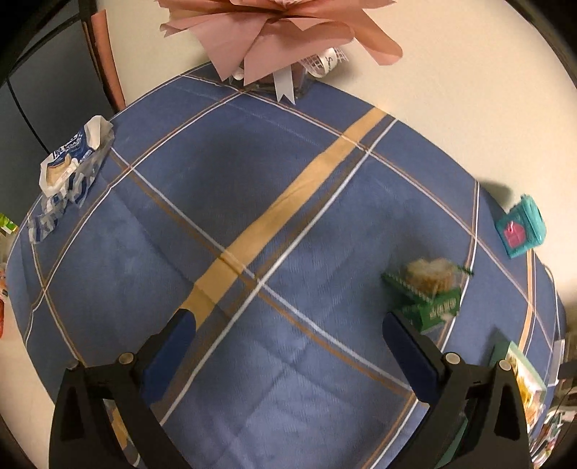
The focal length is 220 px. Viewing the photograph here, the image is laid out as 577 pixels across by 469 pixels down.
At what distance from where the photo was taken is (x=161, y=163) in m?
0.235

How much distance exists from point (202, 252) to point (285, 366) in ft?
0.410

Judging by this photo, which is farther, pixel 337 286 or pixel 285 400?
pixel 337 286

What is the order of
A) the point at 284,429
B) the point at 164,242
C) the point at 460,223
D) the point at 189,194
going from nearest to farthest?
the point at 284,429
the point at 164,242
the point at 189,194
the point at 460,223

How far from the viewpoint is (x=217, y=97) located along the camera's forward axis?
0.981ft

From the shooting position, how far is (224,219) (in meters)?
0.211

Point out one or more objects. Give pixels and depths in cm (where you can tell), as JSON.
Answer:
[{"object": "green-rimmed white box", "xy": [505, 355]}, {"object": "blue checked tablecloth", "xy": [253, 217], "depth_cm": 21.4}, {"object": "blue-and-white snack bag", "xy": [71, 162]}, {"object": "pink wrapped bouquet", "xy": [281, 40]}]

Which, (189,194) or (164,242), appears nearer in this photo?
(164,242)

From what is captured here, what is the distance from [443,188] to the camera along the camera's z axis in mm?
262

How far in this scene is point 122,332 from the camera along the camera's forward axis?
0.516 feet

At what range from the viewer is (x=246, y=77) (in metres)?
0.205

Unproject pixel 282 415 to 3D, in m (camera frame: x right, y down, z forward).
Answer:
(-0.004, 0.141, 0.148)

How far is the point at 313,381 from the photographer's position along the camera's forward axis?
0.530 feet

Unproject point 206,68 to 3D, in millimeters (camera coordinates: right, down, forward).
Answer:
(-183, -405, 353)

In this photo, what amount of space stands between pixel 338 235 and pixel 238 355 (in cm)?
14.5

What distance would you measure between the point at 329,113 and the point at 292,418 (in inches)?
15.35

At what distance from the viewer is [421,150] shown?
291mm

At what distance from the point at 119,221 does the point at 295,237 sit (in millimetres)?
202
